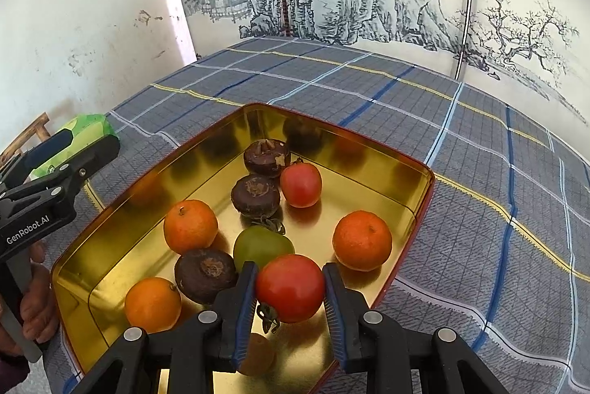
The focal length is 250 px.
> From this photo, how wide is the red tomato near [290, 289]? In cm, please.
roughly 3.0 cm
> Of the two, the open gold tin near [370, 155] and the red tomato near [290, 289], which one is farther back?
The open gold tin, it's more distant.
